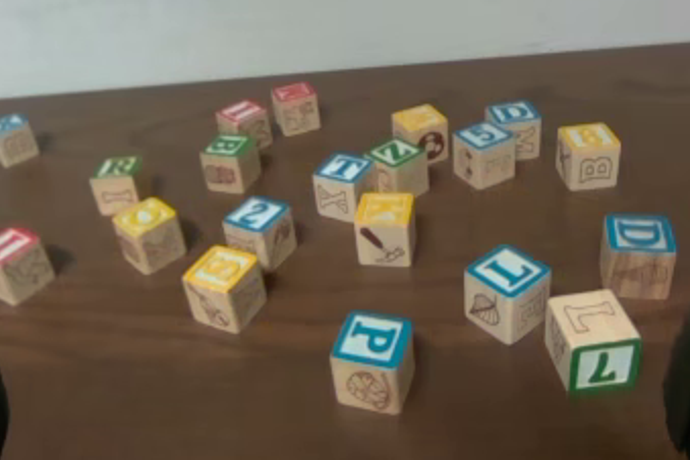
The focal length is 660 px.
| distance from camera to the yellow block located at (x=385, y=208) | 36.9 cm |
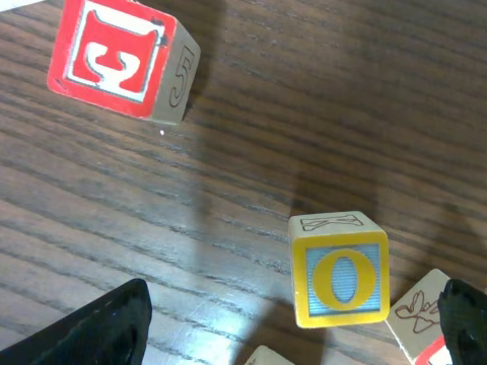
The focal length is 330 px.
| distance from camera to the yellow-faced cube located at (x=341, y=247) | 9.9 cm |
